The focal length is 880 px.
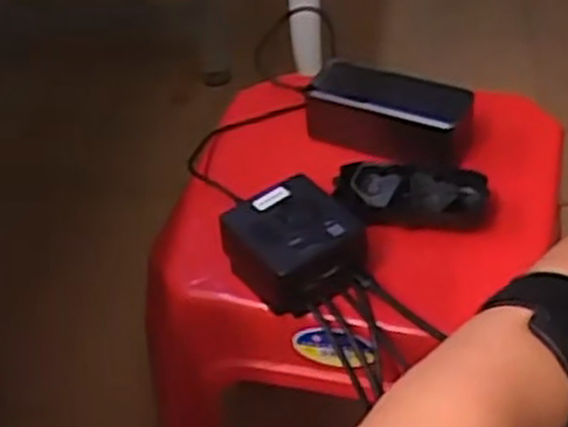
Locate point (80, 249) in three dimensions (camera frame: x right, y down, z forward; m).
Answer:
(-0.302, 0.054, 1.317)

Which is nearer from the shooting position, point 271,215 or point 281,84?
point 271,215

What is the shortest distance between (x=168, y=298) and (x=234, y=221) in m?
0.086

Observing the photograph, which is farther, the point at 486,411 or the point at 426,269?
the point at 426,269

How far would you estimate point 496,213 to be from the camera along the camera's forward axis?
0.647m

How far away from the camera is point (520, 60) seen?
1.597 metres

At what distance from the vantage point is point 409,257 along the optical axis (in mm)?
633

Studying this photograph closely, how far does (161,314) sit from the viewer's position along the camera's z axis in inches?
25.49

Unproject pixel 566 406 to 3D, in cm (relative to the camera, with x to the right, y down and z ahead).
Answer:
(9.6, 6.5, 29.7)

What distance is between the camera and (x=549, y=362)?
0.964ft

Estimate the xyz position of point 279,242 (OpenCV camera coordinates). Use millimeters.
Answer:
(-3, 19, 582)

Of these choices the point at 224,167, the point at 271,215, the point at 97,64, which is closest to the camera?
the point at 271,215

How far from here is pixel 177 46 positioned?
4.610ft

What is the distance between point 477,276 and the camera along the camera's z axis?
64.0 cm

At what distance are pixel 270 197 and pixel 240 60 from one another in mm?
853

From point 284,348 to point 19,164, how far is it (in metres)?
0.927

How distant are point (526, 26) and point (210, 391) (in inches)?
44.48

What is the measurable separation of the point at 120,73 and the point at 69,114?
0.351 ft

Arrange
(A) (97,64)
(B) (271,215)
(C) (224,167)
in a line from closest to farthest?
1. (B) (271,215)
2. (C) (224,167)
3. (A) (97,64)

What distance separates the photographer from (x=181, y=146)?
1.503m

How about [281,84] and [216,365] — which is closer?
[216,365]

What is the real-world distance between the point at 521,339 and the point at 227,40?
1165 millimetres

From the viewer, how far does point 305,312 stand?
59.5 cm
